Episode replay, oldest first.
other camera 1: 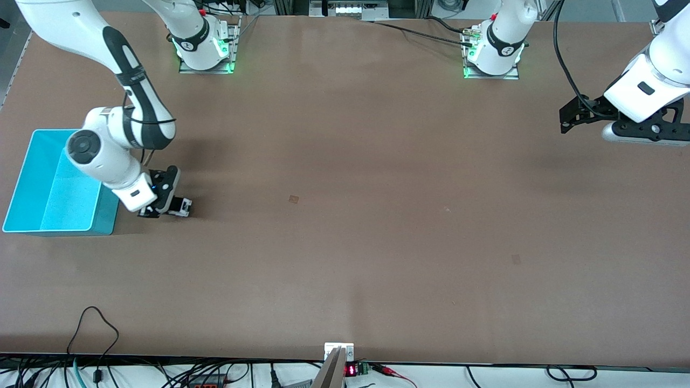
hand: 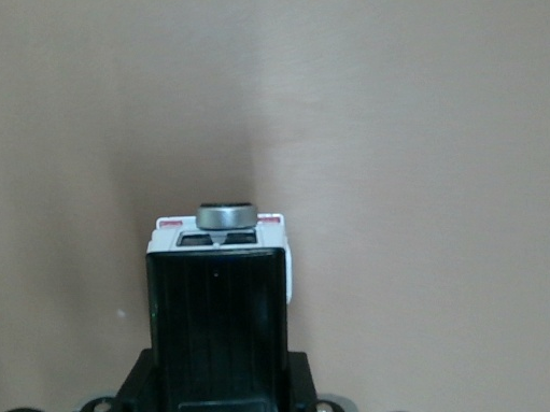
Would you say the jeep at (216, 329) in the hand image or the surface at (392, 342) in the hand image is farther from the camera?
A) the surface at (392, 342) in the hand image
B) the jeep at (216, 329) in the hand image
A)
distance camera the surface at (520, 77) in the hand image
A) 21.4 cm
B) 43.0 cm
A)
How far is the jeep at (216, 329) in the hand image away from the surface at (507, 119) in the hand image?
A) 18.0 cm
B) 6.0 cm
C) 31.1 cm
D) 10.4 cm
A)
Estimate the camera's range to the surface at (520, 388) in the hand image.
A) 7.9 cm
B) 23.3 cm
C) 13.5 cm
B)
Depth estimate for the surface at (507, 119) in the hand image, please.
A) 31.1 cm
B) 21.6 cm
B)
